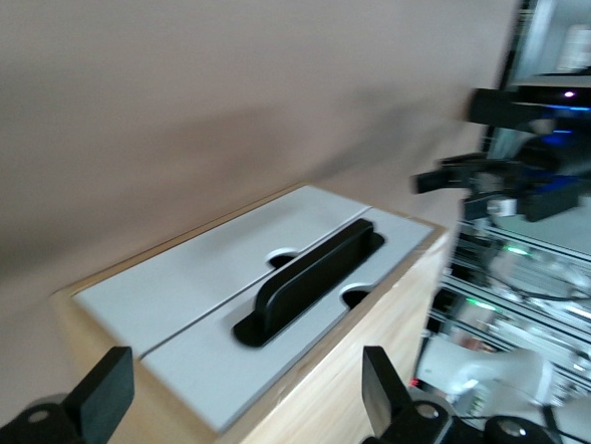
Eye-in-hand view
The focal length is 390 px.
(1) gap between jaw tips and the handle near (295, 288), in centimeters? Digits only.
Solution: 13.7
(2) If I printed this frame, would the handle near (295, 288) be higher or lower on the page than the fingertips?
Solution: higher
